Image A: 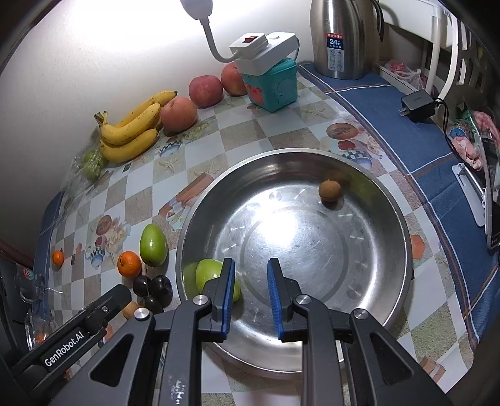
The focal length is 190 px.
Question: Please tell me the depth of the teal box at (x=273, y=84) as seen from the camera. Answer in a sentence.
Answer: The teal box at (x=273, y=84) sits 9.8 in from the camera.

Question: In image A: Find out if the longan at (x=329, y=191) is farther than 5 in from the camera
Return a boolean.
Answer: true

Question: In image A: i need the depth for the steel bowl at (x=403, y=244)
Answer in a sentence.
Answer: The steel bowl at (x=403, y=244) sits 5.4 in from the camera.

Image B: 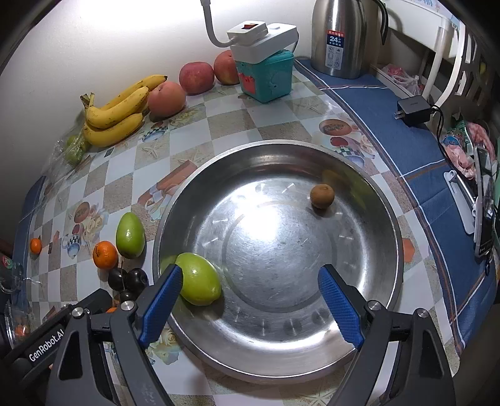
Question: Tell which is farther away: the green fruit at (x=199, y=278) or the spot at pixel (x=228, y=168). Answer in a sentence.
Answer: Checking the green fruit at (x=199, y=278) against the spot at pixel (x=228, y=168), the farther from the camera turns out to be the spot at pixel (x=228, y=168).

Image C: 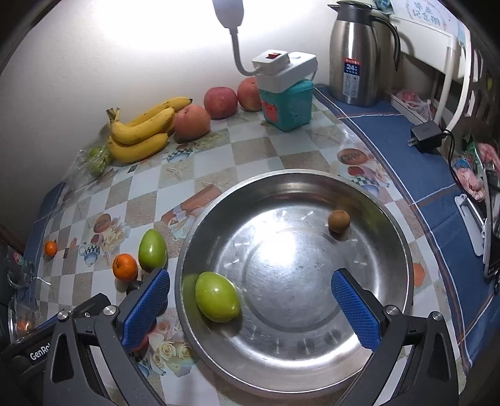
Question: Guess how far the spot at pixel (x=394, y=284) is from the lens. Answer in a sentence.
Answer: The photo places the spot at pixel (x=394, y=284) at a depth of 5.5 in.

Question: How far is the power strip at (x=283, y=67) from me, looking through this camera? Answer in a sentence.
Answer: The range from the camera to the power strip at (x=283, y=67) is 8.3 in.

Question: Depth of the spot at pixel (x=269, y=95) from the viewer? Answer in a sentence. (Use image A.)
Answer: From where the picture was taken, the spot at pixel (x=269, y=95) is about 10.6 in away.

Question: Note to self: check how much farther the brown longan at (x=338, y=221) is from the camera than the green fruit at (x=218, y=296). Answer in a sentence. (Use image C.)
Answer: Along the viewing axis, the brown longan at (x=338, y=221) lies beyond the green fruit at (x=218, y=296) by 1.2 in.

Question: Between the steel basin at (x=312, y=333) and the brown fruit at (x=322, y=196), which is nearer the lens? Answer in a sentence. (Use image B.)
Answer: For the brown fruit at (x=322, y=196) versus the steel basin at (x=312, y=333), closer to the camera is the steel basin.

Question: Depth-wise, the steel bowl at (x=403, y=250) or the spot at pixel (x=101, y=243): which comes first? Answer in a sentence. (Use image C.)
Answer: Between the steel bowl at (x=403, y=250) and the spot at pixel (x=101, y=243), the lens is nearest to the steel bowl at (x=403, y=250).

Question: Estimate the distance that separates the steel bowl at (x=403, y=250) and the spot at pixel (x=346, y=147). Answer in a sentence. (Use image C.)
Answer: The segment joining the steel bowl at (x=403, y=250) and the spot at pixel (x=346, y=147) has a length of 7.6 in.

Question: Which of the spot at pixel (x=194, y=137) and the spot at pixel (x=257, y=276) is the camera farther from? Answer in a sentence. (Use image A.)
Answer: Seen from the camera, of the spot at pixel (x=194, y=137) and the spot at pixel (x=257, y=276) the further one is the spot at pixel (x=194, y=137).

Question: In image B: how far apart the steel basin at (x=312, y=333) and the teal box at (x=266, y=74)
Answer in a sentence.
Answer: The teal box at (x=266, y=74) lies at a distance from the steel basin at (x=312, y=333) of about 13.1 in.

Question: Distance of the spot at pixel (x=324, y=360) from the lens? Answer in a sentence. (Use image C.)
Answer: The spot at pixel (x=324, y=360) has a depth from the camera of 5.1 in.

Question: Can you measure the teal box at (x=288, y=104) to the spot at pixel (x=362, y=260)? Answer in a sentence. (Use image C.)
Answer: A string stretched from the teal box at (x=288, y=104) to the spot at pixel (x=362, y=260) would measure 9.8 in.

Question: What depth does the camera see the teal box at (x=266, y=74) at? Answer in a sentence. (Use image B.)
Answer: From the lens, the teal box at (x=266, y=74) is about 9.1 in away.

